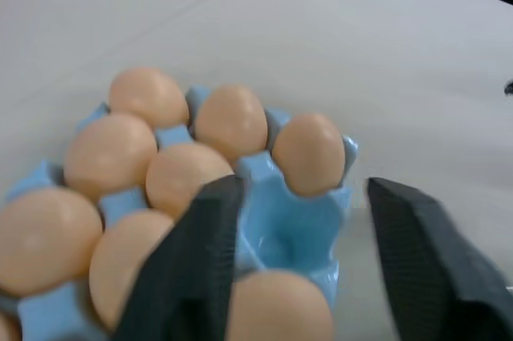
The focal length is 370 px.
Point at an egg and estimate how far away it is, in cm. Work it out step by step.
Position in the image: (40, 242)
Opposite edges: (22, 195), (60, 282)
Apparent size = √((60 − 22)² + (282 − 195)²) = 95 px
Actual size ≈ 3.7 cm
Depth = focal length × actual size / apparent size = 370 × 3.7 / 95 = 14.4 cm
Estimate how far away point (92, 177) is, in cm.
16.1
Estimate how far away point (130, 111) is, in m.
0.19
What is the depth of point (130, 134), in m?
0.17
